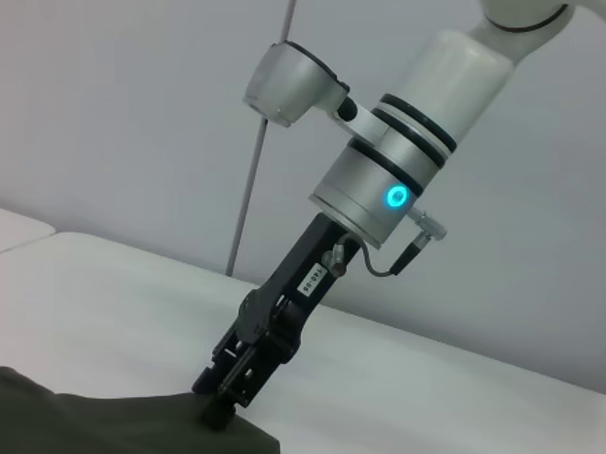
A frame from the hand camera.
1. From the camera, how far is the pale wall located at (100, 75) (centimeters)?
86.6 cm
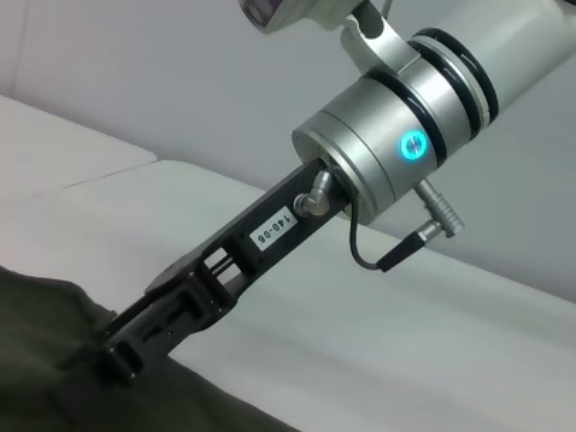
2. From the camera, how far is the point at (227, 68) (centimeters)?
88.7 cm
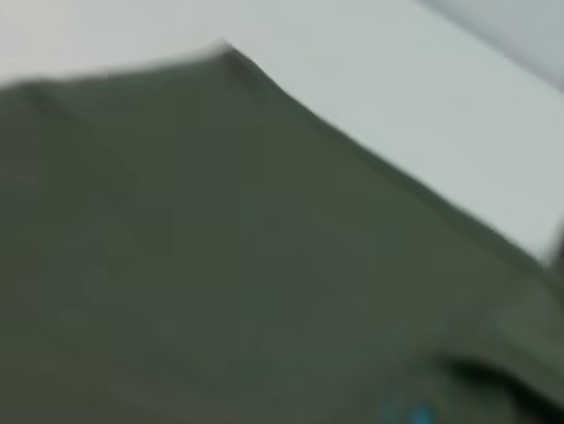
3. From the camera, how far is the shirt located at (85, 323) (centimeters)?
44.0 cm
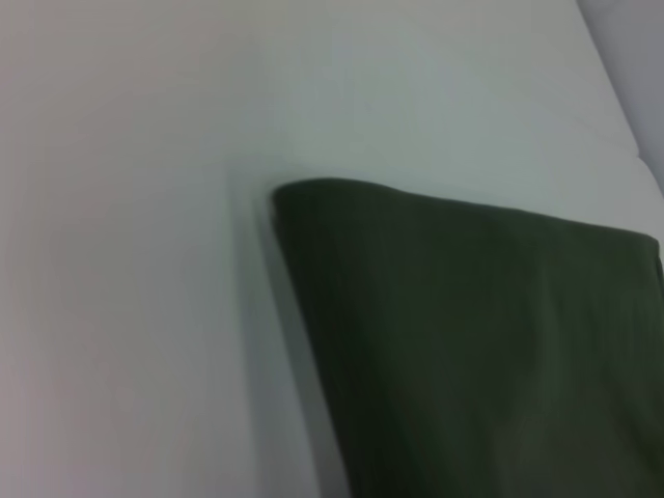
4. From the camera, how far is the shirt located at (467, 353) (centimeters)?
28.6 cm
